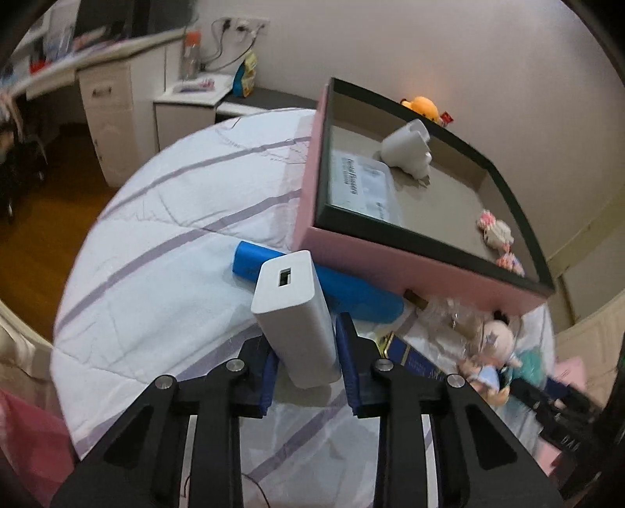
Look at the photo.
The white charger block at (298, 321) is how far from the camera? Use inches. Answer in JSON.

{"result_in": 3.2}

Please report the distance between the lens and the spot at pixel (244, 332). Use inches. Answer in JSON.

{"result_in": 4.7}

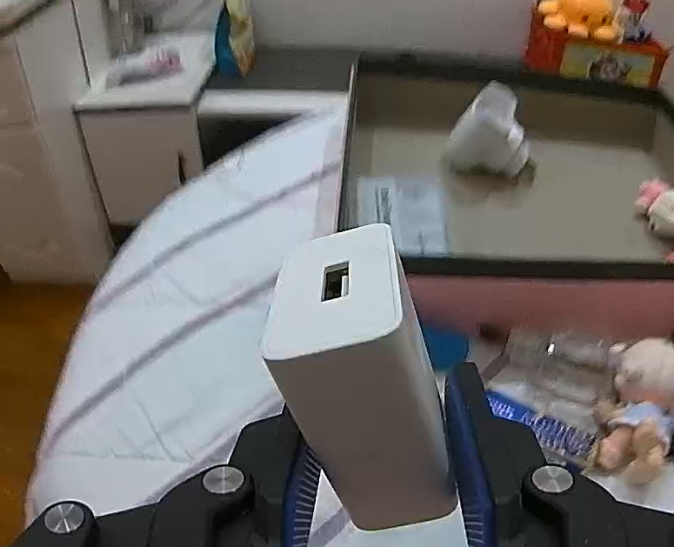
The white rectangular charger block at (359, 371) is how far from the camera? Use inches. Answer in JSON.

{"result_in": 3.2}

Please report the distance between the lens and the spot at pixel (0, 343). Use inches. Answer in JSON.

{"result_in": 45.0}

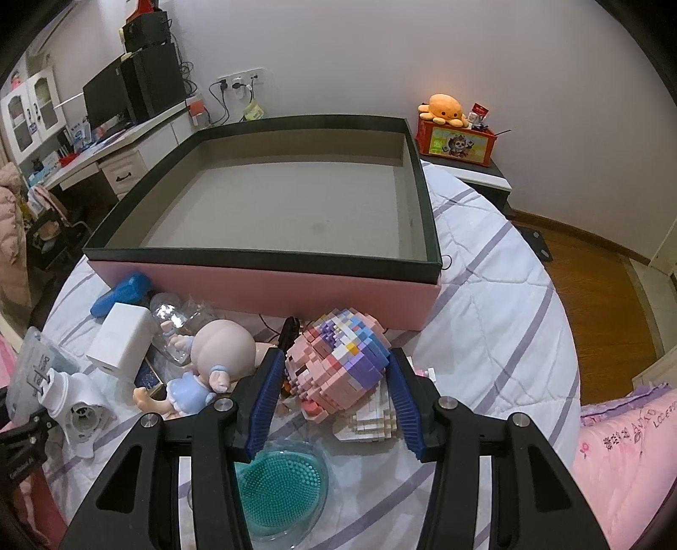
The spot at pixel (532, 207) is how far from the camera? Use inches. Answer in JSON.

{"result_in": 47.1}

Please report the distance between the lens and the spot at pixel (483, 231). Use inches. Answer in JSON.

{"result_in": 8.1}

